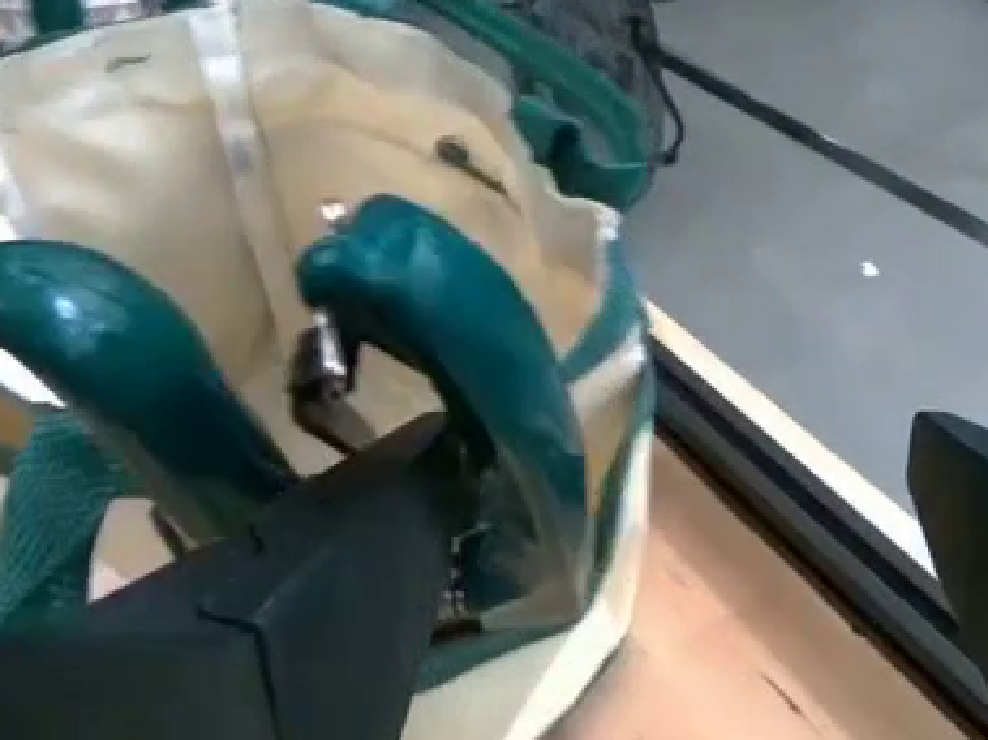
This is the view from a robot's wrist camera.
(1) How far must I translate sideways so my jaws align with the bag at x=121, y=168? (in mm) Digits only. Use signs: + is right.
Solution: -156
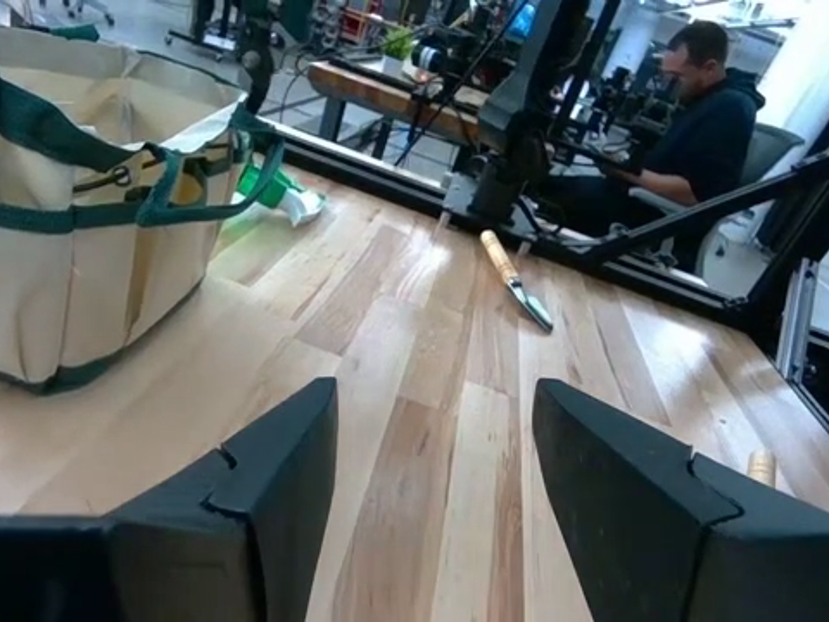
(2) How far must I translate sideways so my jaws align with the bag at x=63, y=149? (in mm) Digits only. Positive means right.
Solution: -142
